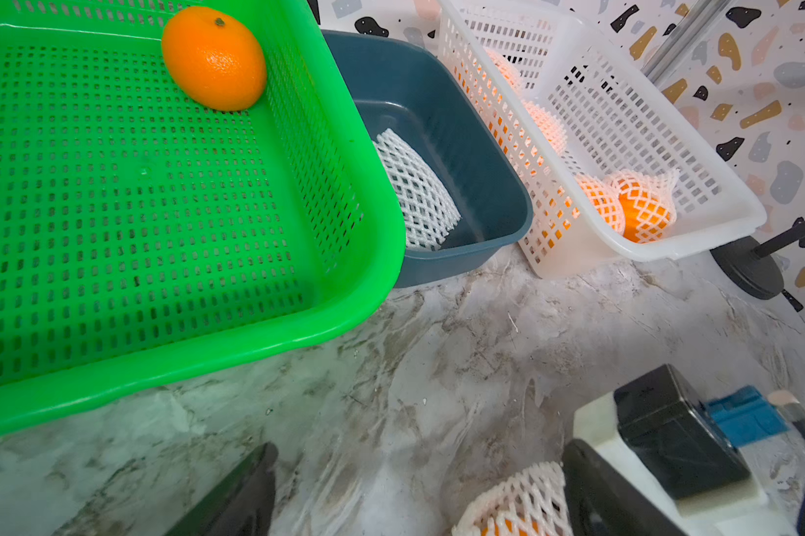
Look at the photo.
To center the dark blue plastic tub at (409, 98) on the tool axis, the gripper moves 1.0 cm left and 8.4 cm up.
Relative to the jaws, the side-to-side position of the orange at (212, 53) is 15.9 cm left.
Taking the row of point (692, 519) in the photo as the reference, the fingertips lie above it.
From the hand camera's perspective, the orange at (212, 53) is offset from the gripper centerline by 11.4 cm up.
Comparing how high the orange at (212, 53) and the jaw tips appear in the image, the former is higher.
